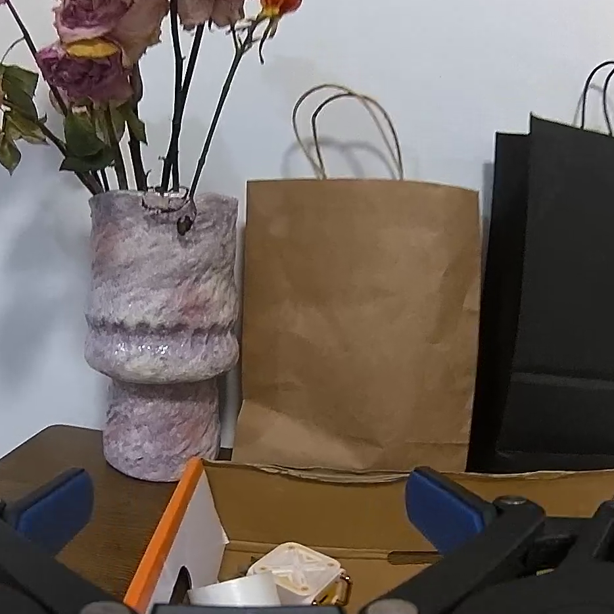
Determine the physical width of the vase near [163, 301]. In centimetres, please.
12.3 cm.
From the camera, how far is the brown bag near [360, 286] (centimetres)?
38.4 cm.
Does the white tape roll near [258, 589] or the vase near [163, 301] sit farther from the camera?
The vase.
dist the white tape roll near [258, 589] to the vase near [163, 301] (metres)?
0.215 m.
